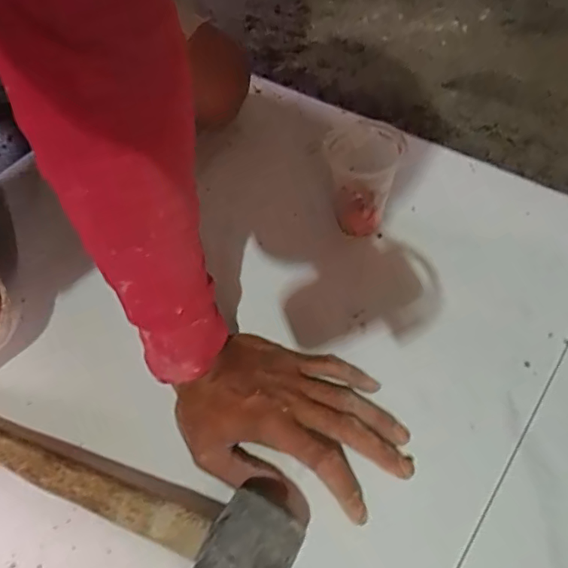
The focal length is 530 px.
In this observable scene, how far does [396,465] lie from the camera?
38.7 cm

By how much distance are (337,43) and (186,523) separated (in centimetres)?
67.2

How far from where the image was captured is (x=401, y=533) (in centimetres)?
36.7

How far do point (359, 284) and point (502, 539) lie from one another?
0.225 m

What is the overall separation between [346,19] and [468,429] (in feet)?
2.171

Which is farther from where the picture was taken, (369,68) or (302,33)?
(302,33)

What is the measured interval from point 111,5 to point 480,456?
37.1 centimetres

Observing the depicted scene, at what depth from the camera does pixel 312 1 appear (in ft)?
2.789

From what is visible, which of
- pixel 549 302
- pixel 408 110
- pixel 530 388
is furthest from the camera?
pixel 408 110

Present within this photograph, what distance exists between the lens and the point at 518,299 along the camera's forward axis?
0.466m

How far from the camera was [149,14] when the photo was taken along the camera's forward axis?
241mm

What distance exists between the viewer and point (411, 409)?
0.416 meters

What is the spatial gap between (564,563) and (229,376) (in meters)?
0.257

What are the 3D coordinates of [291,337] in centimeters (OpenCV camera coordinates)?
(0.7, 4.6, 46.3)

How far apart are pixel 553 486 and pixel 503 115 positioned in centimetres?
45.2

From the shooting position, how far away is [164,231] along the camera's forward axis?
0.309 metres

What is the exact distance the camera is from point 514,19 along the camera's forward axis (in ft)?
2.512

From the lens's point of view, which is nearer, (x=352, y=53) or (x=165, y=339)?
(x=165, y=339)

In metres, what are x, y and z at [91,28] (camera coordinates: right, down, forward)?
(-0.084, -0.112, 0.226)

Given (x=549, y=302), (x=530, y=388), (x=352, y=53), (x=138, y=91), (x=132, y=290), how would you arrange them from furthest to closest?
(x=352, y=53), (x=549, y=302), (x=530, y=388), (x=132, y=290), (x=138, y=91)

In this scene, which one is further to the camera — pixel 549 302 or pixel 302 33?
pixel 302 33

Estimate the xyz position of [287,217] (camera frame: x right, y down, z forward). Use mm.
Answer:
(5, -83, 660)

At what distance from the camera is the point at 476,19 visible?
76.6 cm
